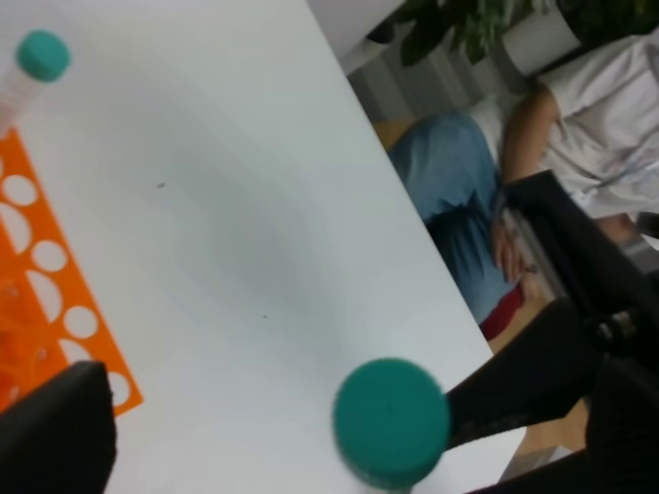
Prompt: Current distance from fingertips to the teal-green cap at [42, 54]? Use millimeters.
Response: 207

